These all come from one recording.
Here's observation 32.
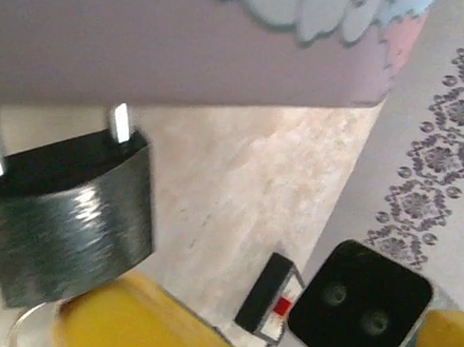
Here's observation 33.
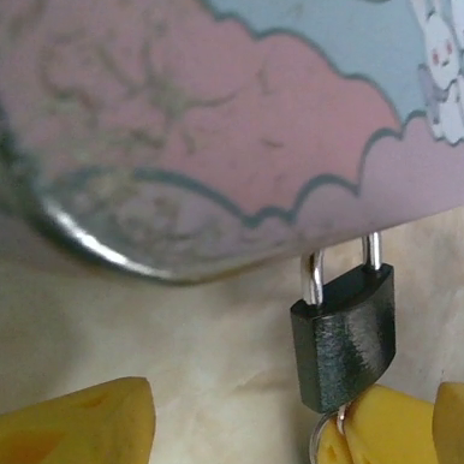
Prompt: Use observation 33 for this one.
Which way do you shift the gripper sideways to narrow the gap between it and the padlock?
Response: Right

